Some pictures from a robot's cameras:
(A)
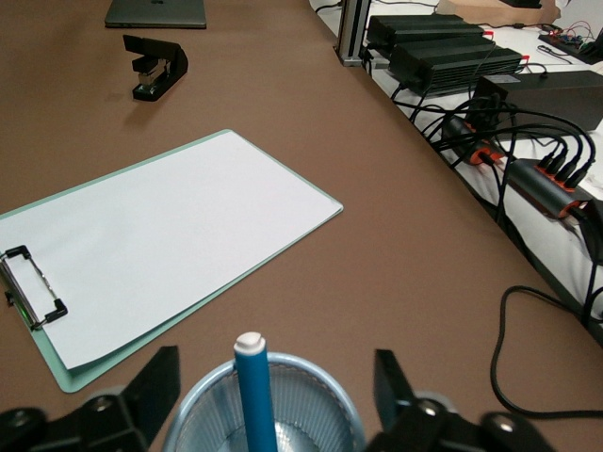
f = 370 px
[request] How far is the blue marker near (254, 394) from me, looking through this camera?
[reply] 16.7 cm
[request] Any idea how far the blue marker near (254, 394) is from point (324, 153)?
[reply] 38.3 cm
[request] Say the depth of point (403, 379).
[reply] 12.3 cm
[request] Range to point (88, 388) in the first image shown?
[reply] 25.8 cm
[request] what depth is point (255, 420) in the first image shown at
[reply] 16.9 cm
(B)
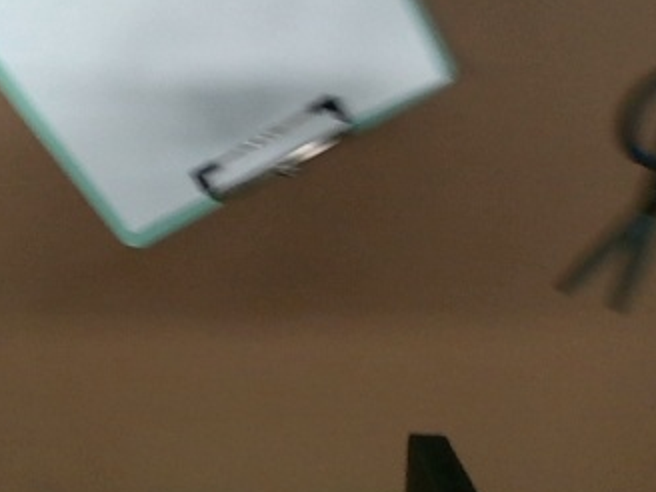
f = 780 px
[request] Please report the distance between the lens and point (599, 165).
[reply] 47.5 cm
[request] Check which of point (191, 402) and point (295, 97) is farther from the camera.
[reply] point (191, 402)
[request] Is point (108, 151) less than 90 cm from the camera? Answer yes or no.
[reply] yes
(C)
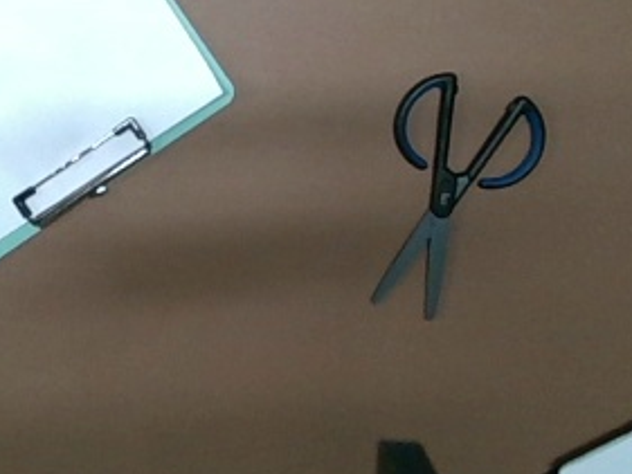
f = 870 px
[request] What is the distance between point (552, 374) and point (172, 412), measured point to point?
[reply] 26.0 cm
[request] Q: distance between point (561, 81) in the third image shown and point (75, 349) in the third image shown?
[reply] 36.1 cm
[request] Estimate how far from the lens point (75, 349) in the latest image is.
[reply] 57.9 cm
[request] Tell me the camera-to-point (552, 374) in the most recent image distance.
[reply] 63.3 cm
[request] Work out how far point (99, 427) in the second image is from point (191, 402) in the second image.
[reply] 7.1 cm
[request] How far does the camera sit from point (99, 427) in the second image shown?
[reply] 55.5 cm
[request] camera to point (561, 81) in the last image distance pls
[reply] 57.3 cm
